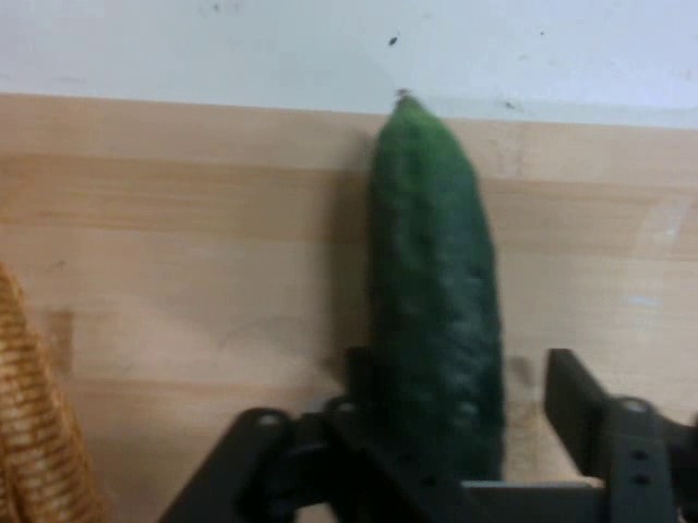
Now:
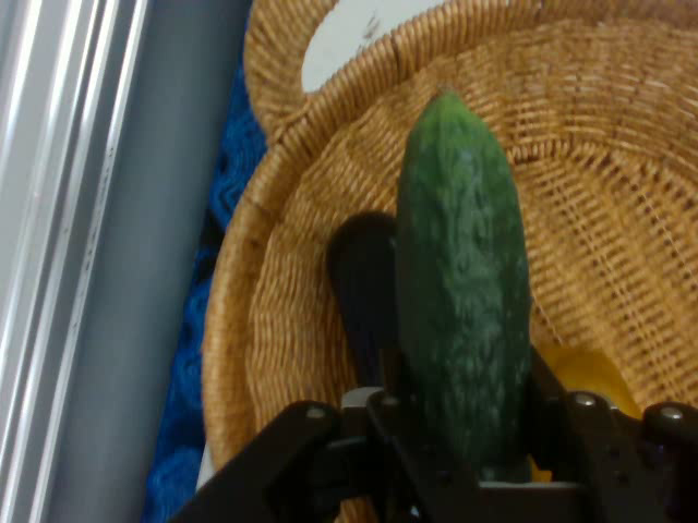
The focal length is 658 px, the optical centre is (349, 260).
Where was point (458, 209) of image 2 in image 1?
moved
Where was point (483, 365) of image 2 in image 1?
moved
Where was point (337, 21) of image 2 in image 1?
out of view
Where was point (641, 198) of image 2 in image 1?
out of view
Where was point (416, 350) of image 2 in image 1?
moved
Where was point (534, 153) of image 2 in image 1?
out of view
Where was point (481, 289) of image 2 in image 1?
moved
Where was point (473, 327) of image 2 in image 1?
moved
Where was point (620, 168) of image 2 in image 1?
out of view
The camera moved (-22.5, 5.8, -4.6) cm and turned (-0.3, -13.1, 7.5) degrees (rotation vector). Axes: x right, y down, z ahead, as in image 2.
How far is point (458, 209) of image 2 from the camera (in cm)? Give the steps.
Match in image 1: it moved, so can't triangulate
Estimated depth ≈ 14.0 cm
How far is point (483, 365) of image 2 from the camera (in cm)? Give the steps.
Match in image 1: it moved, so can't triangulate
Estimated depth ≈ 14.3 cm
